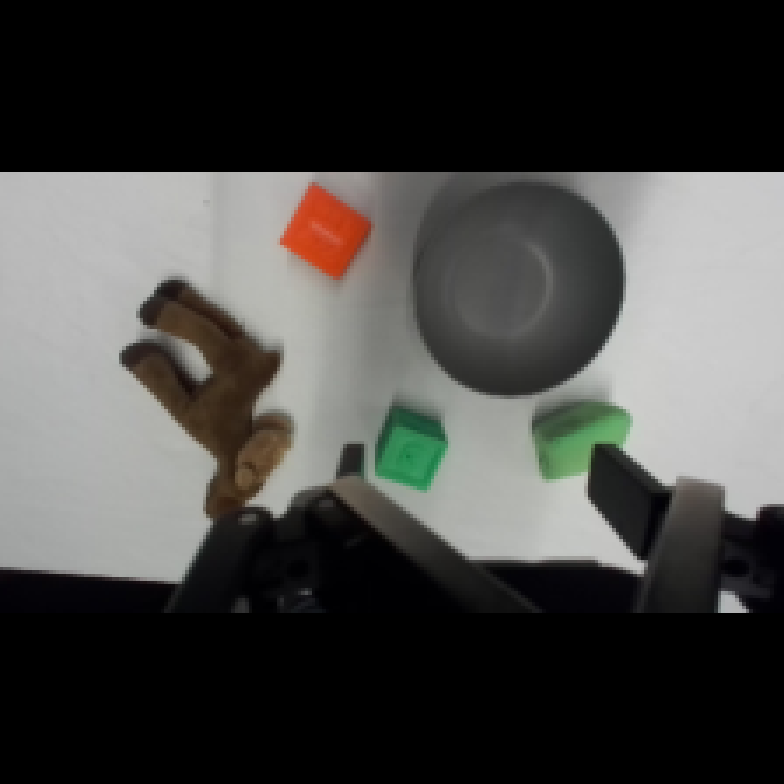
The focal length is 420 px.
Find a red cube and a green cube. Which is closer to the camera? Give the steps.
Red cube: pixel (327, 229), depth ≈ 34.4 cm
Green cube: pixel (411, 446), depth ≈ 40.5 cm
Compare the depths: 34.4 < 40.5
Closer: red cube
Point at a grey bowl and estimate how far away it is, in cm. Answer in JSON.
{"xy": [519, 281], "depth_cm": 40.4}
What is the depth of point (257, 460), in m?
0.408
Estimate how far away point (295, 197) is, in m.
0.381
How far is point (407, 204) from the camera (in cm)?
38.5
